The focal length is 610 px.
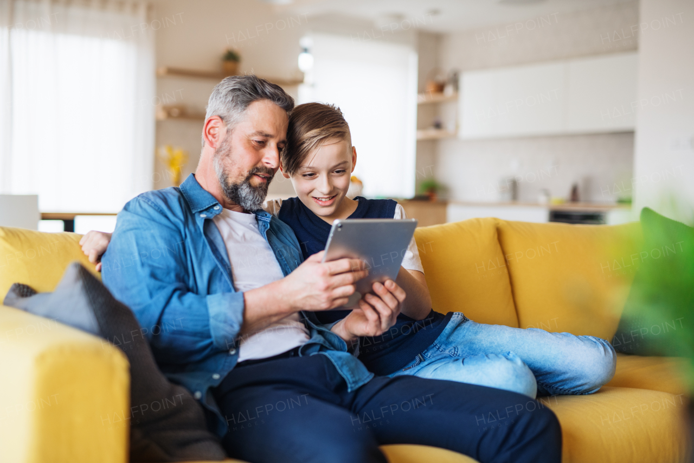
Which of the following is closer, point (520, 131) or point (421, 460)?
point (421, 460)

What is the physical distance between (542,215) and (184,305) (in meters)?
4.63

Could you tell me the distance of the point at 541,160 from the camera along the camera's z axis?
627 centimetres

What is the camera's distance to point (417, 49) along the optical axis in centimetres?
697

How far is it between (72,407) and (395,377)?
0.73 metres

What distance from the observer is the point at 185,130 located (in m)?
5.66

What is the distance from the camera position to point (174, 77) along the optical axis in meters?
5.54

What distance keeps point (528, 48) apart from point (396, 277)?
18.1ft

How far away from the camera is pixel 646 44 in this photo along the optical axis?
14.5ft

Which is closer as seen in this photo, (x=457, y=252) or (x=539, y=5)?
(x=457, y=252)

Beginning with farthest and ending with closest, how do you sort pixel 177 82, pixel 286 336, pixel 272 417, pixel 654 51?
pixel 177 82 > pixel 654 51 > pixel 286 336 > pixel 272 417

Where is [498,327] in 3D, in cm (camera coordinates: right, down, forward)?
(42, 27, 171)

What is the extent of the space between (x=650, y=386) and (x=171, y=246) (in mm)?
1494

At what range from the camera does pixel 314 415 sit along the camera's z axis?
3.86ft

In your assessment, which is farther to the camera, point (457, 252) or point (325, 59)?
point (325, 59)

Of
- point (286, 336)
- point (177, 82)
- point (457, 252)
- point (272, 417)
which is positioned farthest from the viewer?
point (177, 82)

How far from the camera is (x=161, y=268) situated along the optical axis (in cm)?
129

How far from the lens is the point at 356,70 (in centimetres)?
662

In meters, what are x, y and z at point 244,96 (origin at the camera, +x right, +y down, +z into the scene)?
(-0.26, -0.34, 1.54)

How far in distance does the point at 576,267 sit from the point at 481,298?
474 mm

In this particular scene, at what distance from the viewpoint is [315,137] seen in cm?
162

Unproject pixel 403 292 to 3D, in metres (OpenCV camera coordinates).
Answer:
(0.13, 0.14, 1.39)

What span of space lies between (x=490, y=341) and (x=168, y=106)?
4.49 metres
